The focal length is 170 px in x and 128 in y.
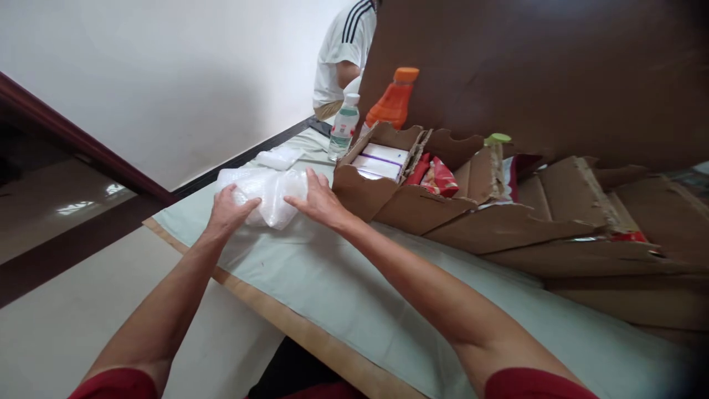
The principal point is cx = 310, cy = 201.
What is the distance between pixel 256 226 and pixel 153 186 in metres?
0.894

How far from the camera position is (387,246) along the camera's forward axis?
0.726 feet

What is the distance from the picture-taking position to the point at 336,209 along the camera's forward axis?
263 mm

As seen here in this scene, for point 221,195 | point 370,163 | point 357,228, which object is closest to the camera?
point 357,228

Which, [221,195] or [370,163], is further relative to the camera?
[370,163]

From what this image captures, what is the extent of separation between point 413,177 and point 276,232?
12.85 inches

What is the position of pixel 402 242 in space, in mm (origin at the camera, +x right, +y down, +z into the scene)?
(193, 116, 368)

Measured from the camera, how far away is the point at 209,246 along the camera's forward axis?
0.267m

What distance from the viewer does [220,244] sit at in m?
0.285

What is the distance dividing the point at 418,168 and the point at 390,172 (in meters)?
0.078

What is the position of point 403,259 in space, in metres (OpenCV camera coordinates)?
(0.114, 0.095, 0.213)

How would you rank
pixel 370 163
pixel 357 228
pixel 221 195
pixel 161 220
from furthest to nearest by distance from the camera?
1. pixel 161 220
2. pixel 370 163
3. pixel 221 195
4. pixel 357 228

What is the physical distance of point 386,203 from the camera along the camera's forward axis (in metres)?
0.327

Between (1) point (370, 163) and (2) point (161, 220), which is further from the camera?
(2) point (161, 220)

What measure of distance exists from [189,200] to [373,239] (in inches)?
18.23

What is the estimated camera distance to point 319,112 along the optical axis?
1090 millimetres

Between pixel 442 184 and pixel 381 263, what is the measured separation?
275mm

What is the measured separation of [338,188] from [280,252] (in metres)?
0.208

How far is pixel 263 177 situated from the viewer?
401 millimetres

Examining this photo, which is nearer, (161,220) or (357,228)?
(357,228)

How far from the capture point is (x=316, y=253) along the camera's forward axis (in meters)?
0.353

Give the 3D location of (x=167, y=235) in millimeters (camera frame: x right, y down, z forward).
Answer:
(-319, 103, 389)

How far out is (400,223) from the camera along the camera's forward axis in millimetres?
378
